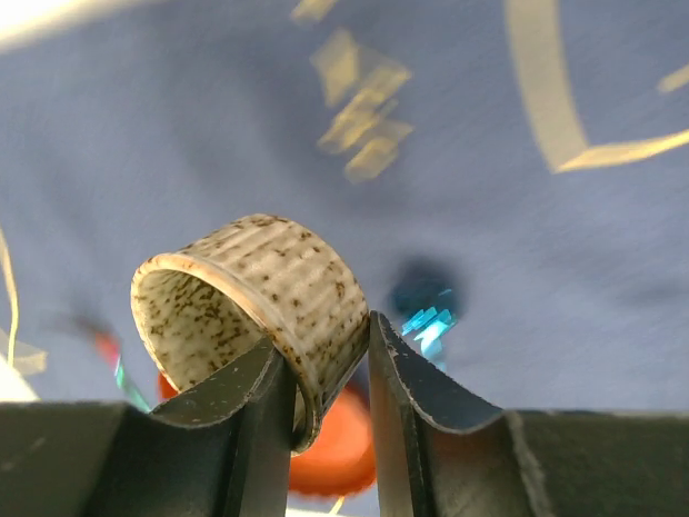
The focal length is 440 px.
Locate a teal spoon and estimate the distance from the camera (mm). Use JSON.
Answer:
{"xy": [425, 311], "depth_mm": 239}

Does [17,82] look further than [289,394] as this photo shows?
Yes

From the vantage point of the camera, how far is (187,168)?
22.7 centimetres

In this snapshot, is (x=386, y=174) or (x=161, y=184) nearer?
(x=386, y=174)

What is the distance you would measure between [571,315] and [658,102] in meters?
0.104

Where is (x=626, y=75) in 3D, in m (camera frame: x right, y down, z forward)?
(0.103, -0.067, 0.158)

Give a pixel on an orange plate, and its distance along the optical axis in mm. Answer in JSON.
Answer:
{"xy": [333, 456], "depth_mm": 337}

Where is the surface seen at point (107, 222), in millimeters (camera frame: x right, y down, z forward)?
(-145, -22, 265)

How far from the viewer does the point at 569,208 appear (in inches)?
7.48

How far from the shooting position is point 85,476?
3.1 centimetres

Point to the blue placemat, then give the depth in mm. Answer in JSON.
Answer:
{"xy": [211, 133], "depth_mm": 212}

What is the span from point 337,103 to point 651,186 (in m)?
0.135

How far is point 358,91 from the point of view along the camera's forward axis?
0.605ft

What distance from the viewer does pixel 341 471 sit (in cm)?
34.4

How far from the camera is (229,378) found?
9.0 cm

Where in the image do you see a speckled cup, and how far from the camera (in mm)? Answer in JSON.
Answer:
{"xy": [256, 295], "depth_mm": 103}

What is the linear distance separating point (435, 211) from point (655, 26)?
0.341ft

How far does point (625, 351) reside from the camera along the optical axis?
0.726 ft

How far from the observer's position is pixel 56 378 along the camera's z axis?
1.265 ft

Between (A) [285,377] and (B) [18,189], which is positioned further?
(B) [18,189]

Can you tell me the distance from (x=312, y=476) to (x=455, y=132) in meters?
0.299
